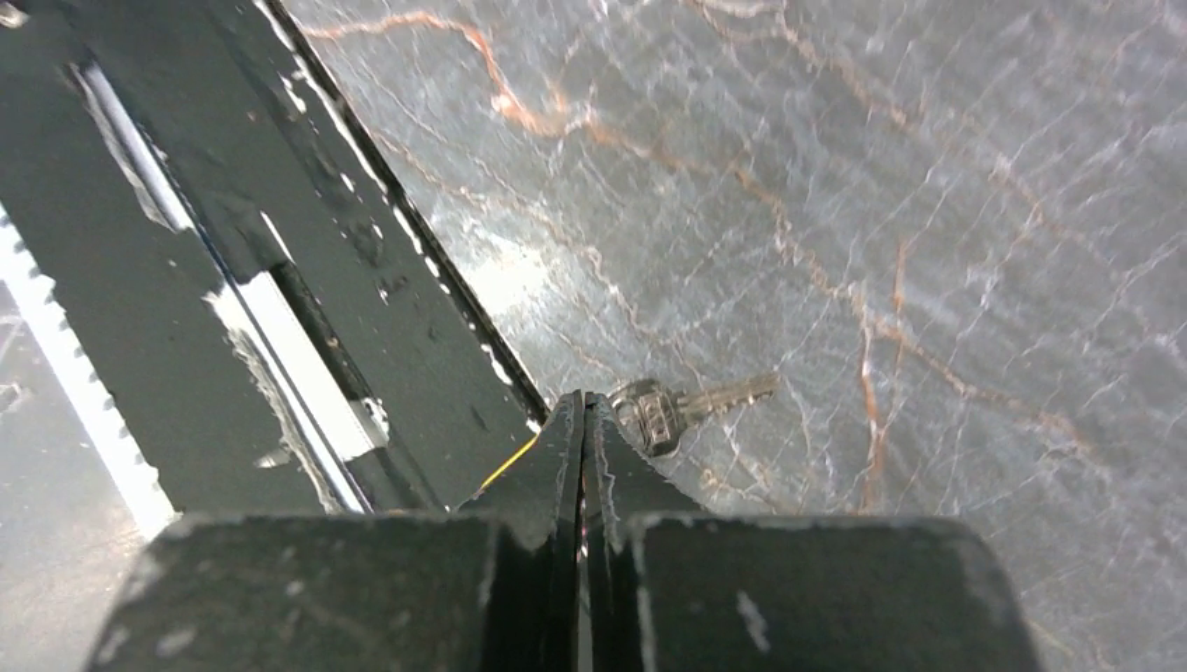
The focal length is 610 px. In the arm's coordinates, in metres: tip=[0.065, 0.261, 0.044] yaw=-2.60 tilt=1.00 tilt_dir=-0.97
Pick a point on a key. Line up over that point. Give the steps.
Key: at (657, 412)
Where the gripper would land: (596, 405)
Offset right in the image ≈ 0.019 m
Offset up in the image ≈ -0.002 m
Image right, in the arm's axes = (cos(yaw), sin(yaw)) = (cos(-2.60), sin(-2.60)) = (-0.857, -0.516)
Image up, in the arm's axes = (-sin(yaw), cos(yaw)) = (0.516, -0.857)
Move = offset right × image right + offset up × image up = 0.019 × (-0.857, -0.516) + (-0.002) × (0.516, -0.857) = (-0.017, -0.008) m
Goal = tip + move = (0.065, 0.261) + (-0.017, -0.008) = (0.048, 0.253) m
Distance to move = √((-0.017)² + (-0.008)²) = 0.019 m
Lined up before the move (within 0.02 m)? 0.019 < 0.02, so yes
